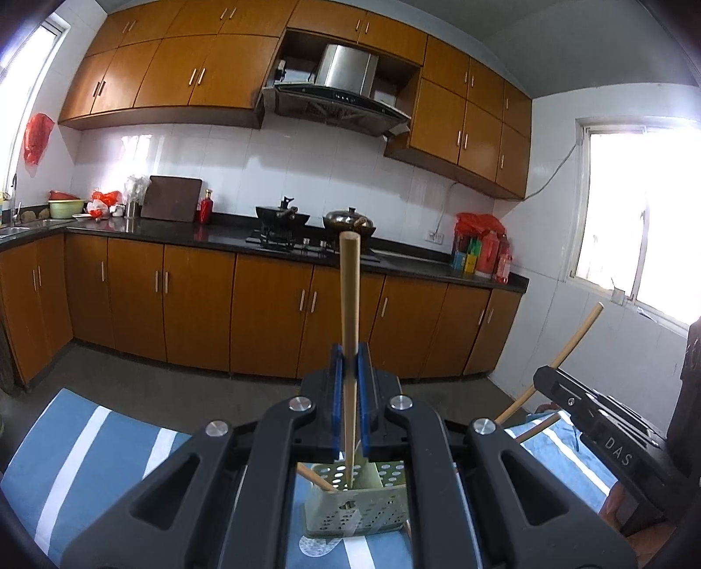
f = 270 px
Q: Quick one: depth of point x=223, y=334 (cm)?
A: 125.4
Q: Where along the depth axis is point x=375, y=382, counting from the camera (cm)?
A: 9.1
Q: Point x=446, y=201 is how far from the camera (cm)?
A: 197.4
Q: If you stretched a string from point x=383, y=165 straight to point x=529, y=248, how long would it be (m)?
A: 1.272
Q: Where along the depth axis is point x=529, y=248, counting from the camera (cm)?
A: 171.3
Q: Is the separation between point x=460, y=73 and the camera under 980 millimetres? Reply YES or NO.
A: NO
